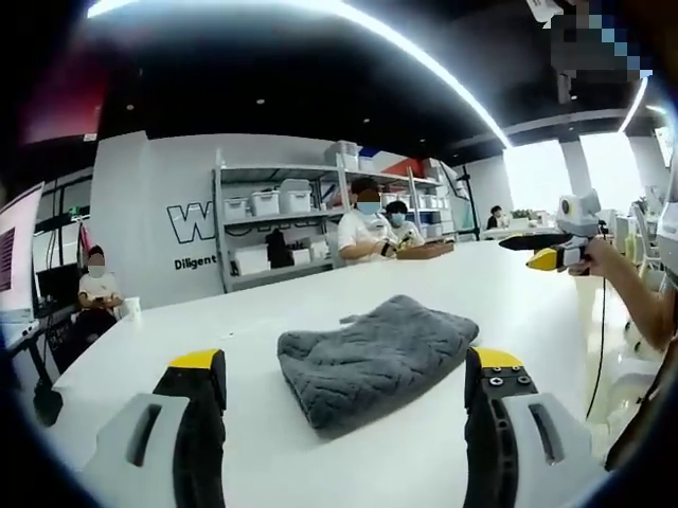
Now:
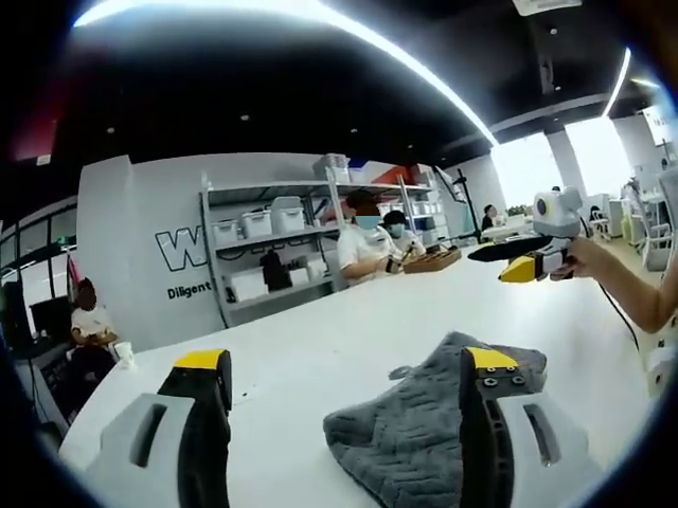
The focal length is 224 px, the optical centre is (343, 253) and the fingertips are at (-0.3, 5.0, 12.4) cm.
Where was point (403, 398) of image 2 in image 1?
[344, 335]
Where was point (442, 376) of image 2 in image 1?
[380, 324]
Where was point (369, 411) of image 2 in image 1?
[313, 337]
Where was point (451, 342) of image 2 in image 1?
[396, 301]
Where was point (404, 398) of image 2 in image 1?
[344, 335]
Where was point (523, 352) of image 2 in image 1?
[459, 320]
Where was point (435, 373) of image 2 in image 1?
[377, 321]
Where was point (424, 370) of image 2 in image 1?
[368, 319]
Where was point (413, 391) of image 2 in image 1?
[352, 331]
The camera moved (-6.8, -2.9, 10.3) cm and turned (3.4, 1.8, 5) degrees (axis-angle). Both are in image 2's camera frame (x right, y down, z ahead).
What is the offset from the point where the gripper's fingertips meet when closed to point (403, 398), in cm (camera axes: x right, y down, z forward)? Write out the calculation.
Match in image 1: (344, 335)
Lens distortion: too large to triangulate
Depth by eye ~ 21.7 cm
Right of the camera ~ 7.0 cm
Down from the camera ~ 17.0 cm
Offset = (right, down, depth) - fingertips = (7.0, 17.0, 21.7) - (-0.3, 5.0, 12.4) = (7.3, 12.0, 9.3) cm
Would closing now pinch that exact spot? no
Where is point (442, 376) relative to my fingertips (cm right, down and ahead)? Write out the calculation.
Match in image 1: (380, 324)
Lens distortion: too large to triangulate
Depth by eye ~ 23.3 cm
Right of the camera ~ 12.5 cm
Down from the camera ~ 15.5 cm
Offset = (right, down, depth) - fingertips = (12.5, 15.5, 23.3) - (-0.3, 5.0, 12.4) = (12.8, 10.5, 10.9) cm
Would closing now pinch that exact spot? no
